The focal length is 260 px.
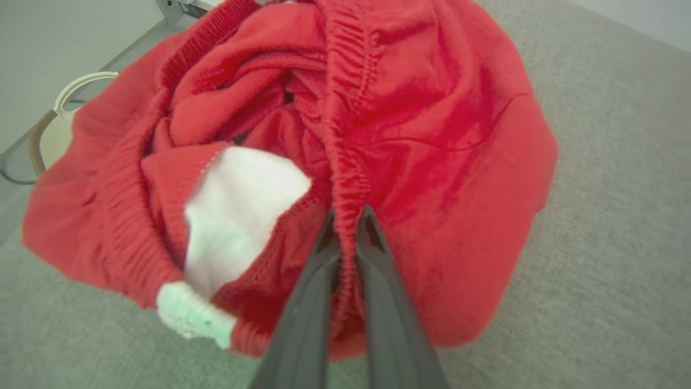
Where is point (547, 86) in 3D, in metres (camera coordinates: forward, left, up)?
(0.149, -0.118, 0.070)

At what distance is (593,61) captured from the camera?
16.4 cm

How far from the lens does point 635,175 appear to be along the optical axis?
0.404 feet

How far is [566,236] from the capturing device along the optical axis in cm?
10.9

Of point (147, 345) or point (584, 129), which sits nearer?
point (147, 345)

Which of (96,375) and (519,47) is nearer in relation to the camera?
(96,375)

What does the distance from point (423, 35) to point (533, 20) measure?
0.390 feet

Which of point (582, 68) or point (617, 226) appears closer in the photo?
point (617, 226)

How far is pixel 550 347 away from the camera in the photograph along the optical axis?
3.66 inches

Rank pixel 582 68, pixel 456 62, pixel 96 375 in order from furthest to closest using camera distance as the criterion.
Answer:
pixel 582 68, pixel 456 62, pixel 96 375

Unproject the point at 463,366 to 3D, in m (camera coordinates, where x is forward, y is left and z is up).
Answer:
(0.091, -0.042, -0.056)

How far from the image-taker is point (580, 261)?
10.5 cm

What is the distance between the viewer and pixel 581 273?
0.103 metres

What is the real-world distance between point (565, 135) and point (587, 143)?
0.012 metres

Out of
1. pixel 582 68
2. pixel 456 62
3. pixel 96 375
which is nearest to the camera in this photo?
pixel 96 375

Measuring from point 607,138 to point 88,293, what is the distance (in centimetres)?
25.7

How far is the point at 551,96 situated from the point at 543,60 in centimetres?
3.4

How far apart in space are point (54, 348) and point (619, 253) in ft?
0.776

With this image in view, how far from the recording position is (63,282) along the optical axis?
0.106 m

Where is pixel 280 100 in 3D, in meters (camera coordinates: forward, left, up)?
(0.134, 0.033, 0.054)

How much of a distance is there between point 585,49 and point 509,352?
8.17 inches

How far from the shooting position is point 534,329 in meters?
0.095

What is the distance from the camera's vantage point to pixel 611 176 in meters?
0.122
